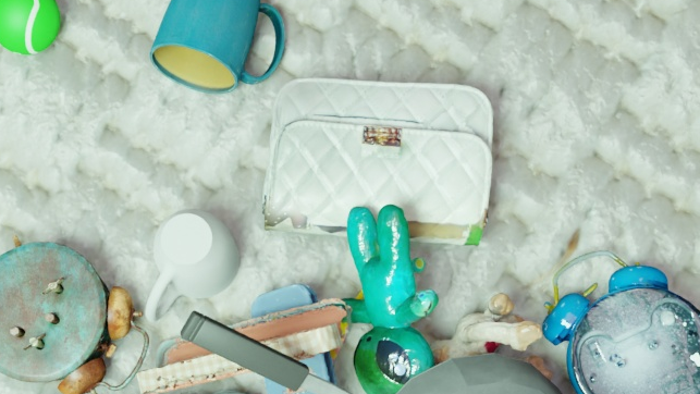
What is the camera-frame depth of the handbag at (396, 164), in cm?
86.2
